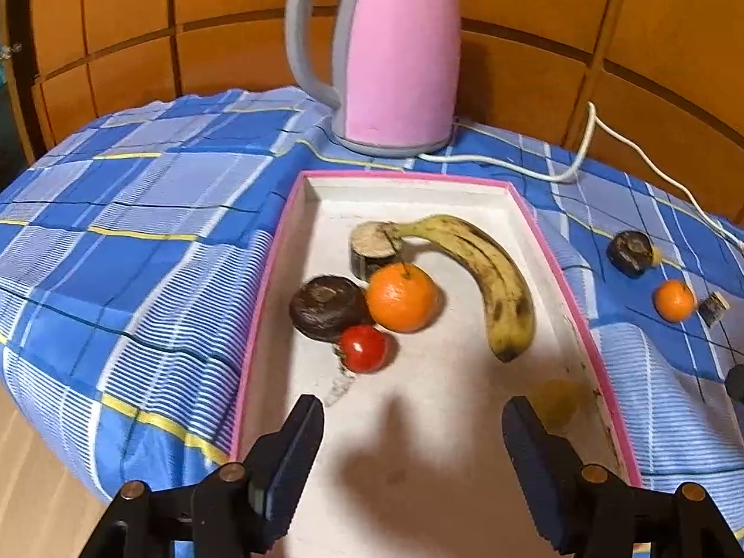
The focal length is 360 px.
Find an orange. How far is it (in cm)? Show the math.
Position in the image: (403, 292)
Edge pixels: (367, 289), (436, 306)
Apparent size = sqrt((436 - 367)**2 + (306 - 289)**2) = 71 px
True size ~ 4.0 cm
Depth = focal length * true size / apparent size = 360 * 4.0 / 71 = 20.3 cm
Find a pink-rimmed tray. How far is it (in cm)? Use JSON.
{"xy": [413, 514], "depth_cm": 14.7}
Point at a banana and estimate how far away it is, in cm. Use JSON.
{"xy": [507, 298], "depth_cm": 20.7}
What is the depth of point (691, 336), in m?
0.26
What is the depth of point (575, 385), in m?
0.18
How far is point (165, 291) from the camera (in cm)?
21.5
